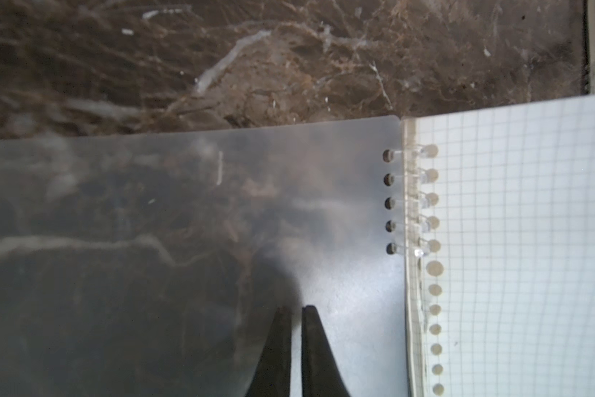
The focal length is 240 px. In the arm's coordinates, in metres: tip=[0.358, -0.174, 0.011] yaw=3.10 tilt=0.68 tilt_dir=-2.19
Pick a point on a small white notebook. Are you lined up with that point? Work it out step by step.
Small white notebook: at (527, 290)
Going straight down, the gripper lands at: (289, 312)
Gap right in the picture ≈ 0.094 m
Gap up in the picture ≈ 0.007 m
Picture right, in the arm's axes = (cos(yaw), sin(yaw)) = (cos(3.10), sin(3.10)) = (-0.999, 0.042)
Picture up, in the arm's axes = (-sin(yaw), cos(yaw)) = (-0.042, -0.999)
Move = gap right × picture right + gap up × picture up = 0.094 × (-0.999, 0.042) + 0.007 × (-0.042, -0.999) = (-0.094, -0.003) m
Goal = tip + move = (0.358, -0.174) + (-0.094, -0.003) = (0.264, -0.177) m
Distance to move = √((-0.094)² + (-0.003)²) = 0.094 m
Lined up (within 0.02 m)? 0.094 ≥ 0.02, so no
